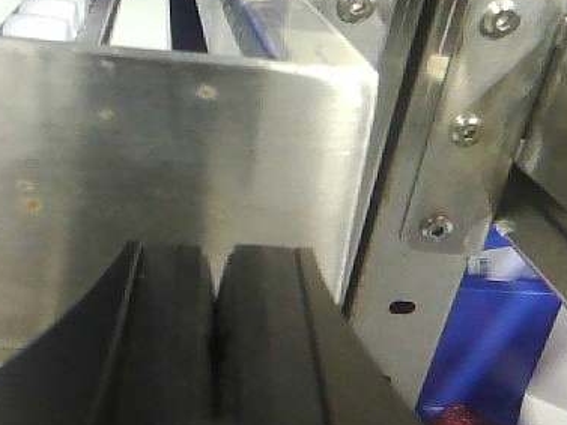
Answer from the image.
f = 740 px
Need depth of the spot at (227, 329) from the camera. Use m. ~0.091 meters
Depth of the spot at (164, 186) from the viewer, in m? ~0.134 meters
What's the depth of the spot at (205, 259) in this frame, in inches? ~4.6 inches
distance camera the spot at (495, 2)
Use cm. ~25.7 centimeters
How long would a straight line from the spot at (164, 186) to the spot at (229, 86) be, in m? ~0.022 meters
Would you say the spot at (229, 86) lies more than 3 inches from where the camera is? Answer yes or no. Yes
